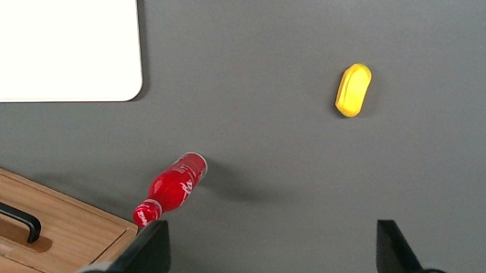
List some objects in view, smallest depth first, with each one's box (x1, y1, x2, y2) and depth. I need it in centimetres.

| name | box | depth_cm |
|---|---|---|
| red coca-cola bottle | [133, 152, 207, 227] | 48.9 |
| yellow plastic object | [335, 63, 372, 118] | 52.6 |

